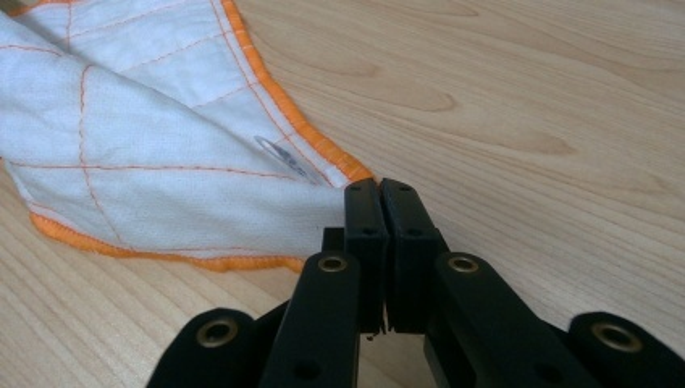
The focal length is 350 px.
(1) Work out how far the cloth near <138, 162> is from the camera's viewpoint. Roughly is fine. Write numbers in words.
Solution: Thirteen centimetres.
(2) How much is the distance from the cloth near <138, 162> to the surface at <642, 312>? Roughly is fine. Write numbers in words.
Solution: Eighteen centimetres.
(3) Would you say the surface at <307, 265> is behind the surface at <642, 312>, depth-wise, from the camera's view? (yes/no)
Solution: No.
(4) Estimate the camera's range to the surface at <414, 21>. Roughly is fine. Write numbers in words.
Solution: Nineteen centimetres.
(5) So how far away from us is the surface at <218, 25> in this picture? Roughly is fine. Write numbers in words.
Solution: Twenty centimetres.
